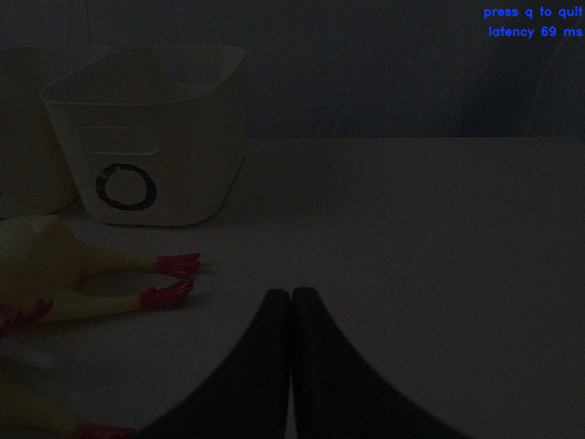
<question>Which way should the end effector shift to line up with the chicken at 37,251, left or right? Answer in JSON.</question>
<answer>{"estimate": "left"}</answer>
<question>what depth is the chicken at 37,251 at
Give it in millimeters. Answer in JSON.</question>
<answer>{"estimate_mm": 359}</answer>
